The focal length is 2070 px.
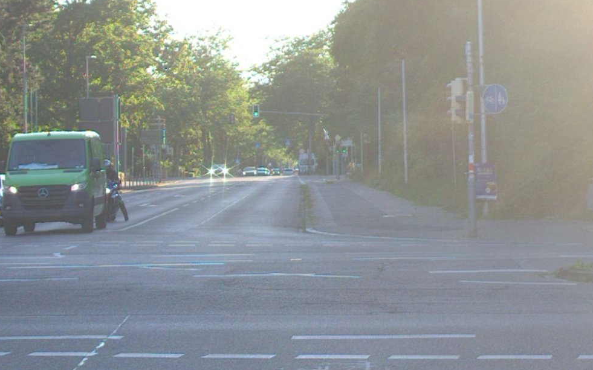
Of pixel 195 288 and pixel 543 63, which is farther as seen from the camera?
pixel 543 63

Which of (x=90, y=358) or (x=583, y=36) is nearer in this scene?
(x=90, y=358)

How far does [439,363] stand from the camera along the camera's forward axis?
50.3ft

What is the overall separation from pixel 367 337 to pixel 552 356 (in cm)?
227

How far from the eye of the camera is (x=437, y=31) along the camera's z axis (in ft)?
186

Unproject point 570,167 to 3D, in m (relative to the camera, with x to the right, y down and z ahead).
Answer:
(6.29, -0.40, 47.46)

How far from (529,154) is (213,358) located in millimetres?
34736

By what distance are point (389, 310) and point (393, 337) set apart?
301 cm

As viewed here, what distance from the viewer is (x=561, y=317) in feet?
63.9

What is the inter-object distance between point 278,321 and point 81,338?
2462 mm

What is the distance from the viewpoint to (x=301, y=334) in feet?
58.9

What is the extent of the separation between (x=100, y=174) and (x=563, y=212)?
34.9 feet

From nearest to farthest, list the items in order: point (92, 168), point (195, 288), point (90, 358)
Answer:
point (90, 358), point (195, 288), point (92, 168)

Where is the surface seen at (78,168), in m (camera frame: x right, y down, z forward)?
(-4.88, -0.37, 46.61)

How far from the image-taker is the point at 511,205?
50.0 metres

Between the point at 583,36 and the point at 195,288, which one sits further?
the point at 583,36

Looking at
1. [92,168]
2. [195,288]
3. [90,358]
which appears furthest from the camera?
[92,168]

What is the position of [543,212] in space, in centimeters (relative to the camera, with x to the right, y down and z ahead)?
(576, 65, 4816)

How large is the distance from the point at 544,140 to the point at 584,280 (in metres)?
23.5

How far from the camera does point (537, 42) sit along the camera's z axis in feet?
162

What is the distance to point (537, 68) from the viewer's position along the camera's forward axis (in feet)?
160

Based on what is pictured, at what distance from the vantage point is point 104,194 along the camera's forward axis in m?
46.3

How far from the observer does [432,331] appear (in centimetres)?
1803
